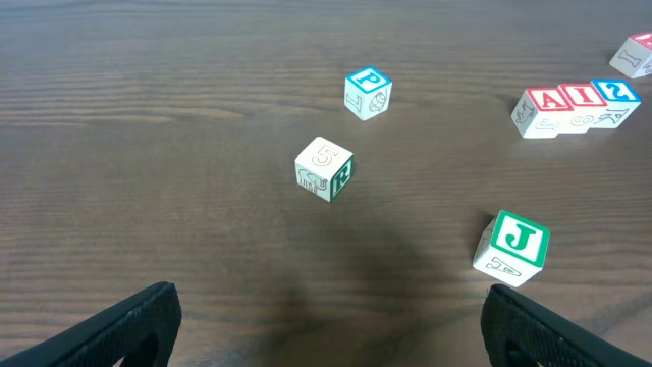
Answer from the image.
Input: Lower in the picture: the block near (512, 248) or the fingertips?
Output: The fingertips are lower in the picture.
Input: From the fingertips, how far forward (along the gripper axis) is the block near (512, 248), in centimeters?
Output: About 8.4cm, forward only.
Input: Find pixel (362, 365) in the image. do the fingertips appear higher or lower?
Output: The fingertips are higher in the image.
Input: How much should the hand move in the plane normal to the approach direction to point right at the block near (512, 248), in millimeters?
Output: The gripper should go 107mm right and 45mm down.
